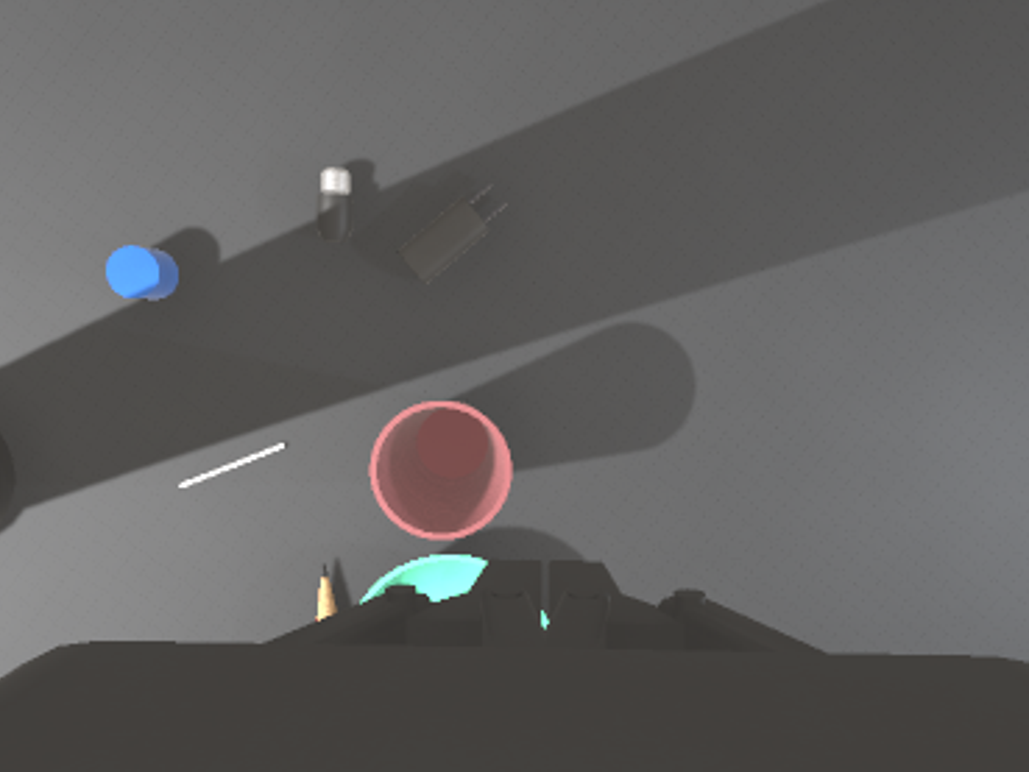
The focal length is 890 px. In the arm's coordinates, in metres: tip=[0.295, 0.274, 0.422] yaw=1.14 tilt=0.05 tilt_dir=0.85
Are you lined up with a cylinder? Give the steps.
Cylinder: at (140, 271)
Spot straight below the gripper: (518, 405)
Offset right in the picture ≈ -0.197 m
Offset up in the picture ≈ 0.070 m
Picture right, in the arm's axes = (cos(yaw), sin(yaw)) = (cos(1.14), sin(1.14)) = (0.418, 0.909)
Picture up, in the arm's axes = (-sin(yaw), cos(yaw)) = (-0.909, 0.418)
Move = offset right × picture right + offset up × picture up = -0.197 × (0.418, 0.909) + 0.070 × (-0.909, 0.418) = (-0.146, -0.150) m
Target = tip + move = (0.295, 0.274) + (-0.146, -0.150) = (0.149, 0.124) m
Distance to move = √((-0.146)² + (-0.150)²) = 0.209 m
Lined up (within 0.02 m)? 0.209 ≥ 0.02, so no
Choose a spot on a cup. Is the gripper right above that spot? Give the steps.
Cup: at (441, 469)
Spot straight below the gripper: (518, 405)
Offset right in the picture ≈ -0.044 m
Offset up in the picture ≈ -0.037 m
Picture right, in the arm's axes = (cos(yaw), sin(yaw)) = (cos(1.14), sin(1.14)) = (0.418, 0.909)
Picture up, in the arm's axes = (-sin(yaw), cos(yaw)) = (-0.909, 0.418)
Move = offset right × picture right + offset up × picture up = -0.044 × (0.418, 0.909) + (-0.037) × (-0.909, 0.418) = (0.015, -0.055) m
Target = tip + move = (0.295, 0.274) + (0.015, -0.055) = (0.310, 0.219) m
Distance to move = √(0.015² + (-0.055)²) = 0.057 m
Lined up (within 0.02 m)? 0.057 ≥ 0.02, so no
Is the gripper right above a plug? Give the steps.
Plug: at (336, 207)
Spot straight below the gripper: (518, 405)
Offset right in the picture ≈ -0.099 m
Offset up in the picture ≈ 0.105 m
Picture right, in the arm's axes = (cos(yaw), sin(yaw)) = (cos(1.14), sin(1.14)) = (0.418, 0.909)
Picture up, in the arm's axes = (-sin(yaw), cos(yaw)) = (-0.909, 0.418)
Move = offset right × picture right + offset up × picture up = -0.099 × (0.418, 0.909) + 0.105 × (-0.909, 0.418) = (-0.137, -0.046) m
Target = tip + move = (0.295, 0.274) + (-0.137, -0.046) = (0.158, 0.228) m
Distance to move = √((-0.137)² + (-0.046)²) = 0.145 m
Lined up (within 0.02 m)? 0.145 ≥ 0.02, so no
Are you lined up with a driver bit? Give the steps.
Driver bit: at (232, 466)
Spot straight below the gripper: (518, 405)
Offset right in the picture ≈ -0.160 m
Offset up in the picture ≈ -0.037 m
Picture right, in the arm's axes = (cos(yaw), sin(yaw)) = (cos(1.14), sin(1.14)) = (0.418, 0.909)
Picture up, in the arm's axes = (-sin(yaw), cos(yaw)) = (-0.909, 0.418)
Move = offset right × picture right + offset up × picture up = -0.160 × (0.418, 0.909) + (-0.037) × (-0.909, 0.418) = (-0.033, -0.161) m
Target = tip + move = (0.295, 0.274) + (-0.033, -0.161) = (0.262, 0.113) m
Distance to move = √((-0.033)² + (-0.161)²) = 0.164 m
Lined up (within 0.02 m)? 0.164 ≥ 0.02, so no
